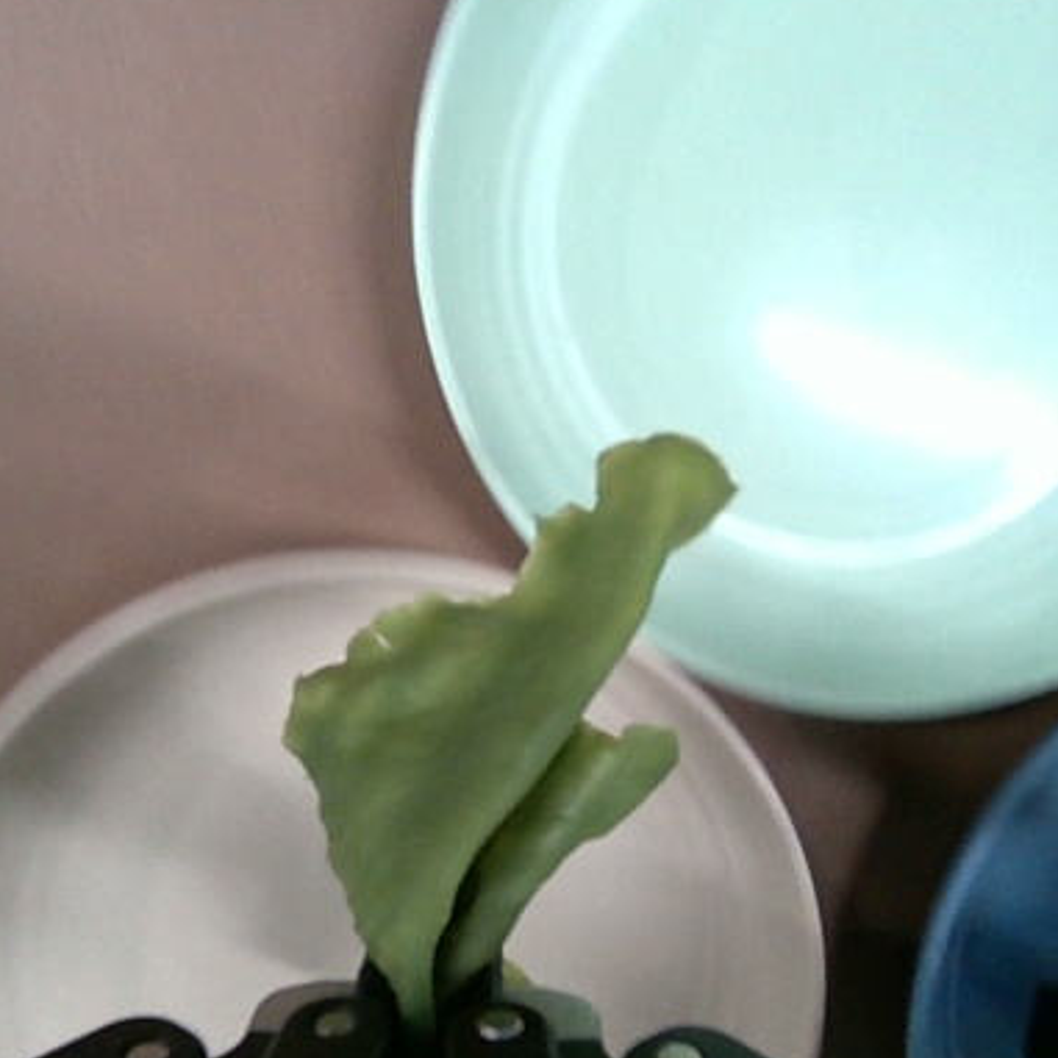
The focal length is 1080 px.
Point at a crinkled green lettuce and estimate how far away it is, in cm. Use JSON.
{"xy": [456, 765], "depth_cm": 12.7}
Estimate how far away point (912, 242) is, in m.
0.228
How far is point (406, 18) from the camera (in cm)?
22.6
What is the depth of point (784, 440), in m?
0.232
